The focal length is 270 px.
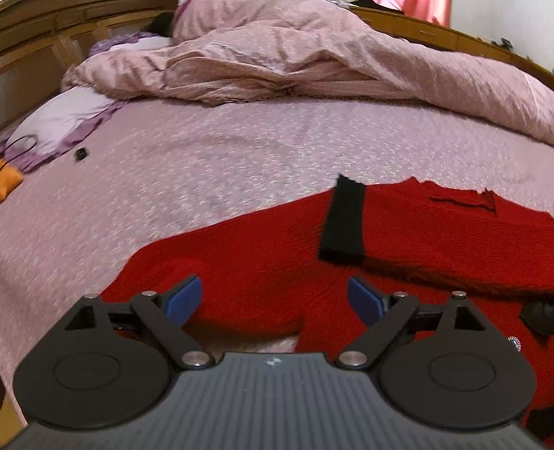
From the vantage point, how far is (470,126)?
515 mm

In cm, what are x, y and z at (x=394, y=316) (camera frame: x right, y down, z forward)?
(4.0, 3.1, 8.1)

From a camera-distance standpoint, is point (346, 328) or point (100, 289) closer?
point (346, 328)

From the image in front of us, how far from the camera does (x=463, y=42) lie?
4.789 feet

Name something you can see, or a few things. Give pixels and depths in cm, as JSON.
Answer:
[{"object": "red sweater", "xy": [261, 250], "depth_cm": 24.4}, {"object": "bed", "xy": [211, 165], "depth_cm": 38.1}, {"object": "black cuff", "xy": [343, 221], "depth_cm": 25.6}]

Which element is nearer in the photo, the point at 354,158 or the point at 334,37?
the point at 354,158

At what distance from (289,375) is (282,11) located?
1.160 meters

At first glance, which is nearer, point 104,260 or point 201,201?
point 104,260

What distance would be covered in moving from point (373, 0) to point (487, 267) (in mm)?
2725

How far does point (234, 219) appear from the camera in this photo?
27.6 cm

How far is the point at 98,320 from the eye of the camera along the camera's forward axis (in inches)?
2.76

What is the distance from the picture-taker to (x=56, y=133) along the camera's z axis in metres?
0.485

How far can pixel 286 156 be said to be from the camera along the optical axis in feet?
1.291

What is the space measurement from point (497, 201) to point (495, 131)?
40.3 cm

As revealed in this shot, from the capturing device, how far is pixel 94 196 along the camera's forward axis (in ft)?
1.094

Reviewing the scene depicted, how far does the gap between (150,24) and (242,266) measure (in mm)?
1702

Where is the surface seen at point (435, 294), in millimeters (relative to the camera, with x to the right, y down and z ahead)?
(147, 66, 210)

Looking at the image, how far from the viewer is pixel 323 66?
0.524 m
